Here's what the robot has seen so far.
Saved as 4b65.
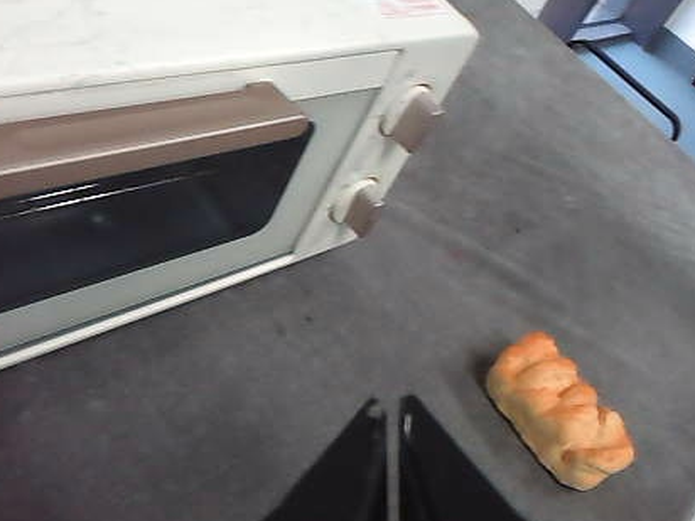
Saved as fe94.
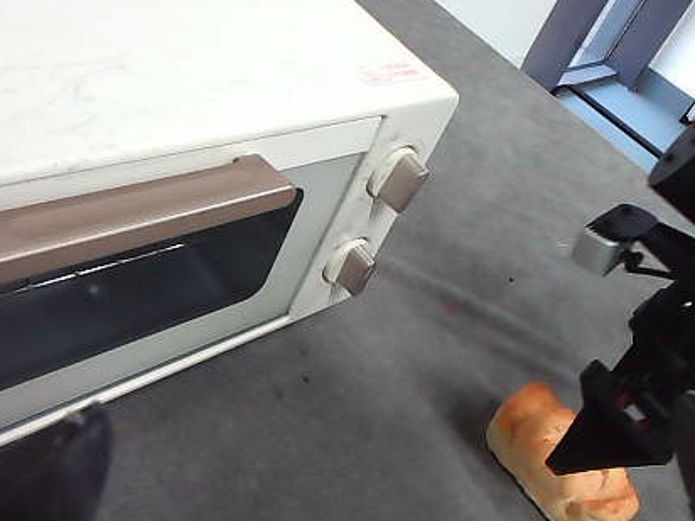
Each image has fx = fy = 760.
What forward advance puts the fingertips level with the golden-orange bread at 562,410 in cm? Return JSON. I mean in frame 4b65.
{"answer_cm": 31.5}
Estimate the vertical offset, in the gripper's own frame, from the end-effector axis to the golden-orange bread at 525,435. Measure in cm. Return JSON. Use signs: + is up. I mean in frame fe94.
{"up_cm": -22.6}
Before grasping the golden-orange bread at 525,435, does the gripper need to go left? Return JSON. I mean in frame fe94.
{"answer": false}
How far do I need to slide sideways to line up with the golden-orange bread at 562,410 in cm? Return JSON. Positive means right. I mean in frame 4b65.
{"right_cm": 10.6}
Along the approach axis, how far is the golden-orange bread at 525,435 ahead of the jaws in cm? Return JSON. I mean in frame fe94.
{"answer_cm": 31.8}
